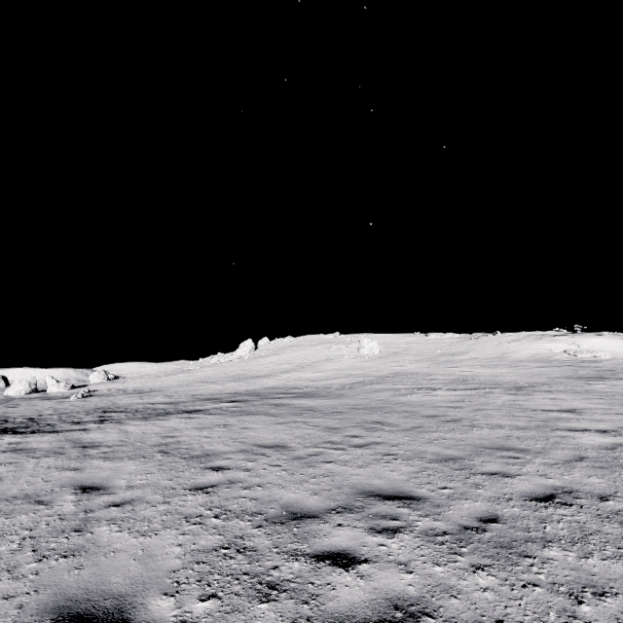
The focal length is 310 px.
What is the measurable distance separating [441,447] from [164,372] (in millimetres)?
52988

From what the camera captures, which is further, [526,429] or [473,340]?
[473,340]

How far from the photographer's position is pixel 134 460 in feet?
25.1

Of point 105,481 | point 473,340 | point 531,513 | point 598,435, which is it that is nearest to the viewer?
point 531,513

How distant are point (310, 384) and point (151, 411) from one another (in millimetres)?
13219

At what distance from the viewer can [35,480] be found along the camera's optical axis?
258 inches

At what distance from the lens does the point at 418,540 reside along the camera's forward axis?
3.91 meters

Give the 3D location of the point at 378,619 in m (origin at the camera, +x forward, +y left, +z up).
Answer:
(2.74, -0.59, -2.71)

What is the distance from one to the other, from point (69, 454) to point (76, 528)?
17.1 feet

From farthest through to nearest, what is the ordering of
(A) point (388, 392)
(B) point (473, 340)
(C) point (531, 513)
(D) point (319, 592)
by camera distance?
(B) point (473, 340) > (A) point (388, 392) > (C) point (531, 513) > (D) point (319, 592)

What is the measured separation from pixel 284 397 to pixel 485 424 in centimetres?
1178

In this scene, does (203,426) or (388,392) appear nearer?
(203,426)

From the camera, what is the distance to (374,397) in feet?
56.0

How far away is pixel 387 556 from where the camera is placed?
11.9 ft

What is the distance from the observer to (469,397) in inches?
610

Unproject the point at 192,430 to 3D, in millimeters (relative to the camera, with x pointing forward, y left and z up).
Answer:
(10953, 4193, -4193)

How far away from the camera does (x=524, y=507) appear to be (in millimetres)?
4680

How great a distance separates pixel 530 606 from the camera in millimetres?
2822

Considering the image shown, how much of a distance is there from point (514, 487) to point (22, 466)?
1075cm

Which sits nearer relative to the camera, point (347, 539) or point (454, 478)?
point (347, 539)

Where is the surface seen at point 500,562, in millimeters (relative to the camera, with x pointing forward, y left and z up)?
(3451, -2098, -2777)

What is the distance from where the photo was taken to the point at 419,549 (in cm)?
373

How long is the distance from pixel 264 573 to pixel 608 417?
12.7 meters
